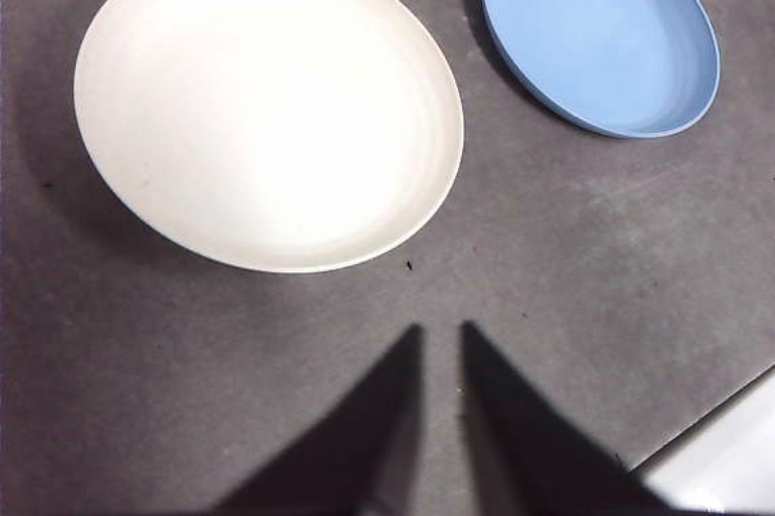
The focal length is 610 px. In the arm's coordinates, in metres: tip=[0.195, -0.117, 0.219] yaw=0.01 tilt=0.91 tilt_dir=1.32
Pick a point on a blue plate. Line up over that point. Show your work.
Blue plate: pixel (598, 23)
Spot straight below the gripper: (313, 454)
Gap right in the picture ≈ 0.188 m
Gap up in the picture ≈ 0.315 m
Picture right, in the arm's axes = (cos(yaw), sin(yaw)) = (cos(0.01), sin(0.01)) = (1.000, 0.010)
Picture up, in the arm's axes = (-sin(yaw), cos(yaw)) = (-0.010, 1.000)
Move = gap right × picture right + gap up × picture up = 0.188 × (1.000, 0.010) + 0.315 × (-0.010, 1.000) = (0.185, 0.317) m
New position = tip + move = (0.195, -0.117) + (0.185, 0.317) = (0.380, 0.200) m
Length of the move = √(0.185² + 0.317²) = 0.367 m
Lined up to begin with (within 0.02 m)? 0.367 ≥ 0.02, so no
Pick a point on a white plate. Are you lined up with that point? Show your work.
White plate: pixel (268, 114)
Spot straight below the gripper: (313, 454)
Gap right in the picture ≈ -0.044 m
Gap up in the picture ≈ 0.174 m
Picture right, in the arm's axes = (cos(yaw), sin(yaw)) = (cos(0.01), sin(0.01)) = (1.000, 0.010)
Picture up, in the arm's axes = (-sin(yaw), cos(yaw)) = (-0.010, 1.000)
Move = gap right × picture right + gap up × picture up = -0.044 × (1.000, 0.010) + 0.174 × (-0.010, 1.000) = (-0.046, 0.174) m
New position = tip + move = (0.195, -0.117) + (-0.046, 0.174) = (0.149, 0.057) m
Length of the move = √((-0.046)² + 0.174²) = 0.180 m
Lined up (within 0.02 m)? 0.180 ≥ 0.02, so no
